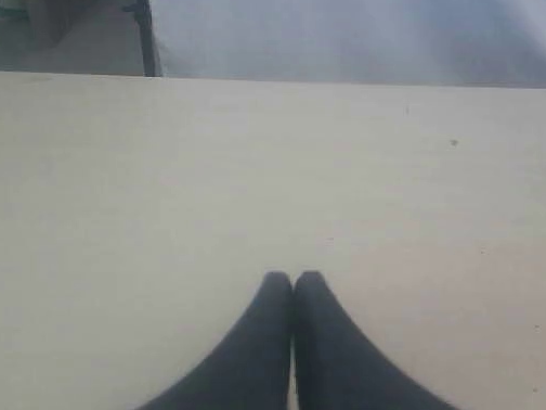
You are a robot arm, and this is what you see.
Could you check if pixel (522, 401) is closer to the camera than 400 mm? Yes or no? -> Yes.
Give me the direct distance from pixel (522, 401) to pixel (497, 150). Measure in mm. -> Just about 301 mm.
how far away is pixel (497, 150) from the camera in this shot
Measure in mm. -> The depth is 539 mm.
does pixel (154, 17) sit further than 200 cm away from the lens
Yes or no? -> No.
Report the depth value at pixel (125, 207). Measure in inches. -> Roughly 17.7 in.
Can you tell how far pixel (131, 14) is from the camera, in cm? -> Roughly 83.1 cm.
